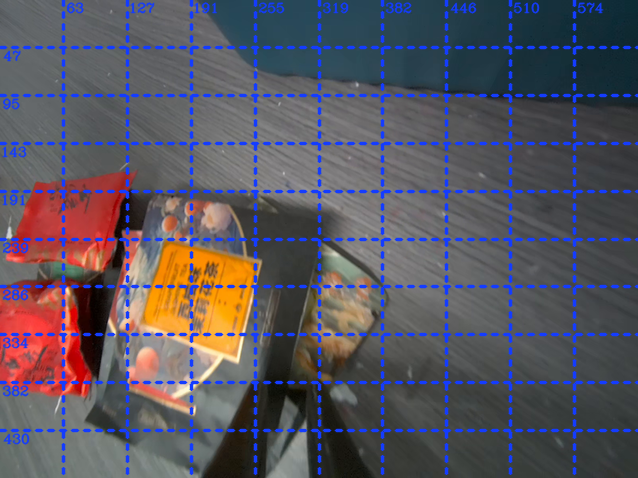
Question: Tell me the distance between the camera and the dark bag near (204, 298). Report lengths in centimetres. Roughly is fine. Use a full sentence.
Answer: The camera sees the dark bag near (204, 298) at a depth of 10 centimetres.

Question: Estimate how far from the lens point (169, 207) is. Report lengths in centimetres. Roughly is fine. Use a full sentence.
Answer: Looking through the camera, point (169, 207) is about 11 centimetres away.

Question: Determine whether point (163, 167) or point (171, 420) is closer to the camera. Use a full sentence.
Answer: Of the two, point (163, 167) and point (171, 420), the one nearest the camera is point (171, 420).

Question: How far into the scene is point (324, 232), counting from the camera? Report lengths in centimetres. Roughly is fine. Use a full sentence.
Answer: Relative to the camera, point (324, 232) sits at a depth of 12 centimetres.

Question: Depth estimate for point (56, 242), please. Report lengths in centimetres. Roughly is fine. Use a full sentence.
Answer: Seen from the camera, point (56, 242) lies at a depth of 14 centimetres.

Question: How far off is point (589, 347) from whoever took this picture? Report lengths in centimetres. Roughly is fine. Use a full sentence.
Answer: Point (589, 347) has a depth from the camera of 9 centimetres.

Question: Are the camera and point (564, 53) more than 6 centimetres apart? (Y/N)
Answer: Y

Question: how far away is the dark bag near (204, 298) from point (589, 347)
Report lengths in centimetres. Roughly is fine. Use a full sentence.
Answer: The segment joining point (589, 347) and the dark bag near (204, 298) has a length of 13 centimetres.

